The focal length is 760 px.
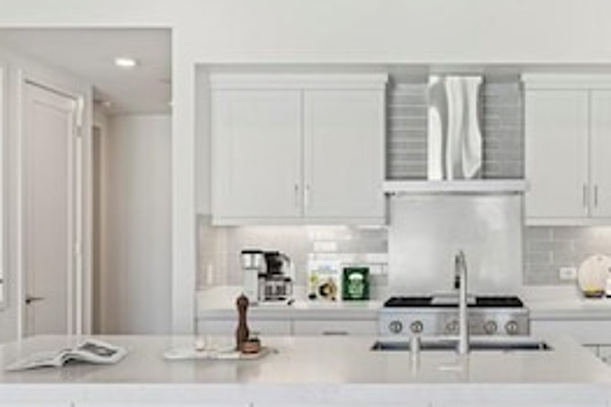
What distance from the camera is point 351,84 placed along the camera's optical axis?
16.2ft

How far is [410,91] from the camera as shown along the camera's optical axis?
5.16m

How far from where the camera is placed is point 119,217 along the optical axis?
7.76 m

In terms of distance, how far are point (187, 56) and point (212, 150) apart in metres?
0.62

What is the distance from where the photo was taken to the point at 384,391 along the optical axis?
220cm

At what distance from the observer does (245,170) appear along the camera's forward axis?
503cm

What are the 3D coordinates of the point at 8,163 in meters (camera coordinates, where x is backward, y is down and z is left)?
(-5.40, -0.24, 1.87)

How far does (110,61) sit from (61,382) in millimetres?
3651

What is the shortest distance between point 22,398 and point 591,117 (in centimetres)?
363

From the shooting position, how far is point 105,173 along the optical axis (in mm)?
7762

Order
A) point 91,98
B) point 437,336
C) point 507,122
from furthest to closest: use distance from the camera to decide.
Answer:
point 91,98
point 507,122
point 437,336

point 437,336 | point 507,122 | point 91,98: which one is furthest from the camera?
point 91,98

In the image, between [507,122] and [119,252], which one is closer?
[507,122]

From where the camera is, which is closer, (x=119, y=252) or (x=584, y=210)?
(x=584, y=210)

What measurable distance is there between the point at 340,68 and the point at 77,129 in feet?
8.12

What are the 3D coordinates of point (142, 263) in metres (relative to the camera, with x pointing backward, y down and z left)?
(-7.66, 0.59, 1.49)

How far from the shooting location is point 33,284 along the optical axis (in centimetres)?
566

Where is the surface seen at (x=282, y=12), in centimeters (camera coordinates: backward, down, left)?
(-469, -112, 11)

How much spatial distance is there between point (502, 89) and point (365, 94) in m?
0.94

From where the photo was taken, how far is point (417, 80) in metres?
5.09

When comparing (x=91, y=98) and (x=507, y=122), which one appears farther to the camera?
(x=91, y=98)

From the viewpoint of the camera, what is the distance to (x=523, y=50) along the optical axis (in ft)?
14.6

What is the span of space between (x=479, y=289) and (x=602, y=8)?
1.95m
